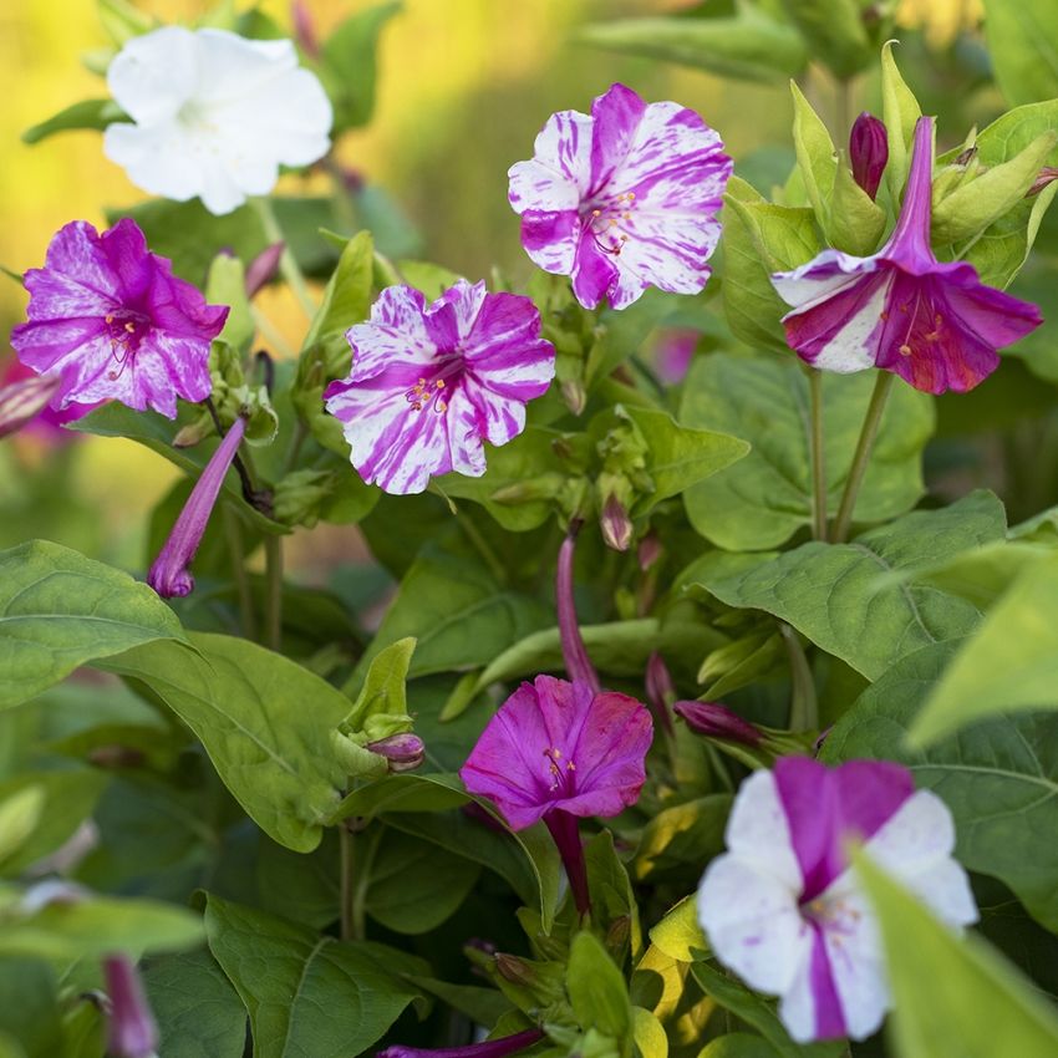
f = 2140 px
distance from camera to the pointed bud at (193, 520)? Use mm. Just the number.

263

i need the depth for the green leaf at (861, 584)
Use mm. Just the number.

258

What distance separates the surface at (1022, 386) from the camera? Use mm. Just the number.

366

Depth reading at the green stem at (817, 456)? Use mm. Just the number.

282

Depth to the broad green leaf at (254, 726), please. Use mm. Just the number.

268

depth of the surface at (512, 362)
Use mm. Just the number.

264

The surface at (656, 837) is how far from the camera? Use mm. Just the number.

268

